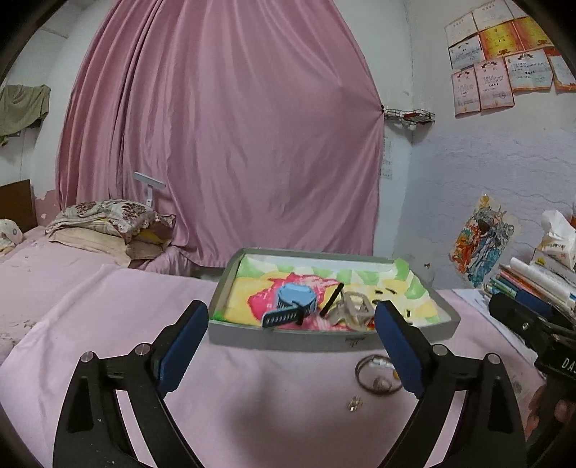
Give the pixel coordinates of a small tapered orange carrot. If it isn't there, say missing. missing
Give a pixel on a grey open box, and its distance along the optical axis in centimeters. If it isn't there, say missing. <277, 340>, 22.2 centimetres
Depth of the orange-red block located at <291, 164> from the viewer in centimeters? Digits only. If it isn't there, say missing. missing
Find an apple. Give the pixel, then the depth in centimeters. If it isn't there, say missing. missing
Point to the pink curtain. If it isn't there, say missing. <223, 126>
